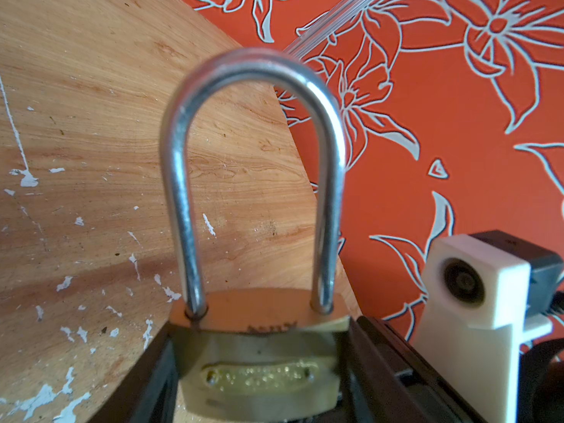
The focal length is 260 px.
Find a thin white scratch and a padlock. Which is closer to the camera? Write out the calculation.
Thin white scratch: at (28, 180), depth ≈ 19.2 cm
Padlock: at (228, 347), depth ≈ 7.4 cm
Depths: 7.4 < 19.2
Answer: padlock
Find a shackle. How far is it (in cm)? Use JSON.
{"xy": [256, 63], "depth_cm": 5.5}
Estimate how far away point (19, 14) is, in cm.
23.5
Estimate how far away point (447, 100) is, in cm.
55.9
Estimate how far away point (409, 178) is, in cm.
59.7
